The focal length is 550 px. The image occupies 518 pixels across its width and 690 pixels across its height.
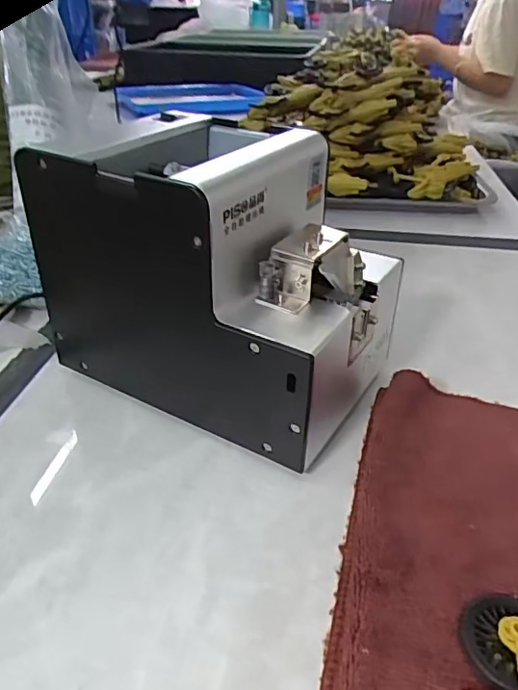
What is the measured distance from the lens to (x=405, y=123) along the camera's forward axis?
0.649 metres

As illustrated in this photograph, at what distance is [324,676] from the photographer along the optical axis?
207mm

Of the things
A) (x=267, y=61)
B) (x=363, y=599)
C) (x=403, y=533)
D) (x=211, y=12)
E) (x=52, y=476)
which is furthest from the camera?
(x=211, y=12)

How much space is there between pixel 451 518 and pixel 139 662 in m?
0.148

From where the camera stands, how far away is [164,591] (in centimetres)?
23.7

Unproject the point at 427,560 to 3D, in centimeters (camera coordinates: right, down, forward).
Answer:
(7.2, 9.3, 23.6)

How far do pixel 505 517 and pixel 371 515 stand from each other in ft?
0.210

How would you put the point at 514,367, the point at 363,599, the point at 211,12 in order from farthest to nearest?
the point at 211,12 > the point at 514,367 > the point at 363,599

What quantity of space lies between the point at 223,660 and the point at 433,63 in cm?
172.0

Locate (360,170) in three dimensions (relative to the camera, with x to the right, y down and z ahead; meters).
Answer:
(0.118, -0.202, 0.633)

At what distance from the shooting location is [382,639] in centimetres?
20.6

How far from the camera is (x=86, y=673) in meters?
0.209

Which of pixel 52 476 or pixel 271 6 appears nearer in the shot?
pixel 52 476

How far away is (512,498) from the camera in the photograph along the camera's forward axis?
267 millimetres

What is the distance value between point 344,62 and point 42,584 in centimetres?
82.8

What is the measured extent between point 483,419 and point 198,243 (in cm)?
19.1

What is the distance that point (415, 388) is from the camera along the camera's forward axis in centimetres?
32.0

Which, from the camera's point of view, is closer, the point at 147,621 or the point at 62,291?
the point at 147,621

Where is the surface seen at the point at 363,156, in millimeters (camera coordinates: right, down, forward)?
(122, -221, 637)

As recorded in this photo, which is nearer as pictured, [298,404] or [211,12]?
[298,404]

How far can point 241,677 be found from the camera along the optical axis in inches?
8.18

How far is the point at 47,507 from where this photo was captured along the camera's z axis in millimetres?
275

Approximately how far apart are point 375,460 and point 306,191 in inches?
6.10
